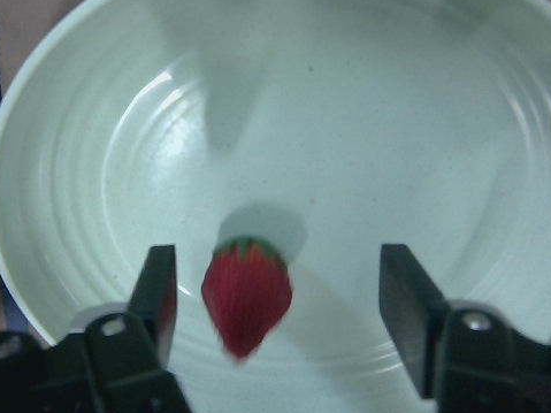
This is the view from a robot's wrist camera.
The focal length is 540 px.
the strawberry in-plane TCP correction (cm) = 0.9 to the left and 1.9 down
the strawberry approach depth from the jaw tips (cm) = 2.3
